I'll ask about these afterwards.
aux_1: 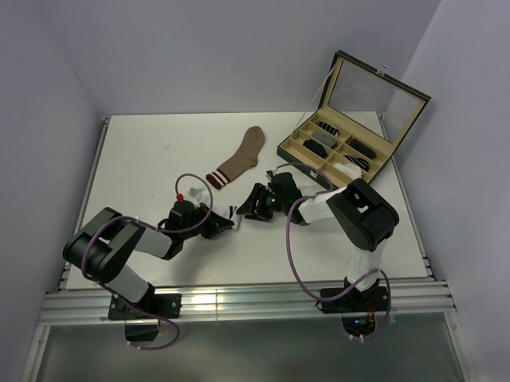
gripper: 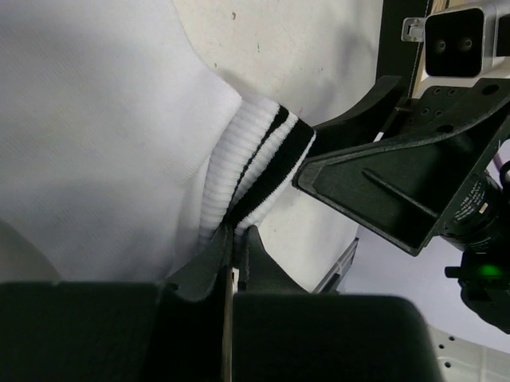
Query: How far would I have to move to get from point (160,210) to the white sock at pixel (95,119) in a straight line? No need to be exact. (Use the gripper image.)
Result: That's roughly 0.04 meters.
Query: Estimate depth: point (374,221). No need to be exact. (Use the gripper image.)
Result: Close to 0.16 meters.
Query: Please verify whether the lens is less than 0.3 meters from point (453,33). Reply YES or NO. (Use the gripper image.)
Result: YES
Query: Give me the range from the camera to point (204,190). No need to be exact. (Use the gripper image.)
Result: 0.14 meters or so.
